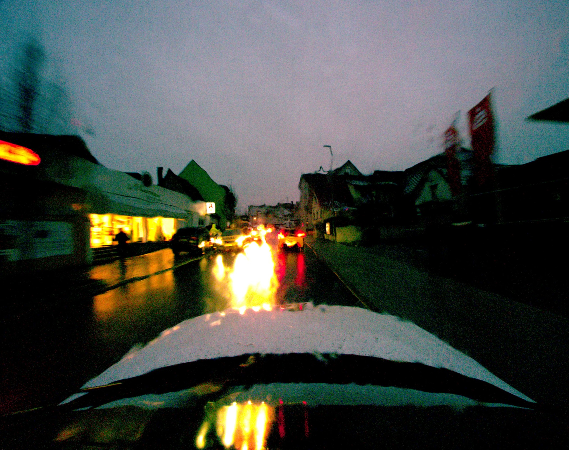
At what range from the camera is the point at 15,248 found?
743cm

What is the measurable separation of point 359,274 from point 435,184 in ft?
68.3

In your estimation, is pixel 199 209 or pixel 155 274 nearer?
pixel 155 274

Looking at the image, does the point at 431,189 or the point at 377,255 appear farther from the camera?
the point at 431,189

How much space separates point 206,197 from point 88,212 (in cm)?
2851

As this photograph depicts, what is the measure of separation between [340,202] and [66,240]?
27.2 m

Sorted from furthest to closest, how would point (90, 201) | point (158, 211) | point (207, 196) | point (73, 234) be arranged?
point (207, 196) → point (158, 211) → point (90, 201) → point (73, 234)

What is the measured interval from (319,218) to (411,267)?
2529cm

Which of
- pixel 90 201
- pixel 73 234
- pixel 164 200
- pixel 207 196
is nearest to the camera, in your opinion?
pixel 73 234

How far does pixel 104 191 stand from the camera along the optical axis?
11356mm

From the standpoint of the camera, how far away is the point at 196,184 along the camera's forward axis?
37.9 meters

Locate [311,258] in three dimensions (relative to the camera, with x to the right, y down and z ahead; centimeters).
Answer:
(111, 161, 1008)

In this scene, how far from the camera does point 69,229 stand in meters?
9.59

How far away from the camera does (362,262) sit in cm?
791

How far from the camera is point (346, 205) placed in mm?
29881

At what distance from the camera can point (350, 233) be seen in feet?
59.6

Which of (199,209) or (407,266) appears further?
(199,209)

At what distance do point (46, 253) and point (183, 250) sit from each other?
5.21 meters

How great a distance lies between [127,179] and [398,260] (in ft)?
50.5

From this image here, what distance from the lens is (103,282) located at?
6.21 meters

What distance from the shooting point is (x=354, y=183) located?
101ft

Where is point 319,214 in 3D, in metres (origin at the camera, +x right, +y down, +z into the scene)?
(4.66, -1.41, 32.21)

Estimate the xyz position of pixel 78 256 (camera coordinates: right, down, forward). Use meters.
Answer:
(-9.79, 1.50, 9.92)
